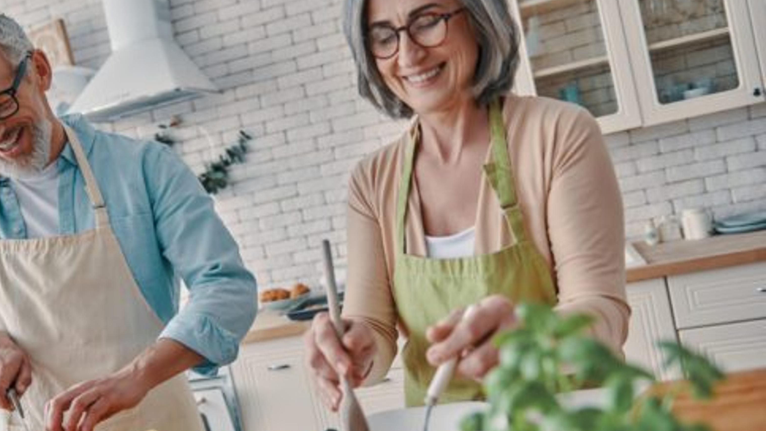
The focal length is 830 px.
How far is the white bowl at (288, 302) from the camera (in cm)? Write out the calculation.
Endpoints: (259, 306), (309, 296)
Physical span ≈ 21.5 cm
Span in pixels = √((309 - 259)² + (306 - 296)²) = 51 px
Distance = focal length · physical span / span in pixels = 830 · 21.5 / 51 = 349.9 cm
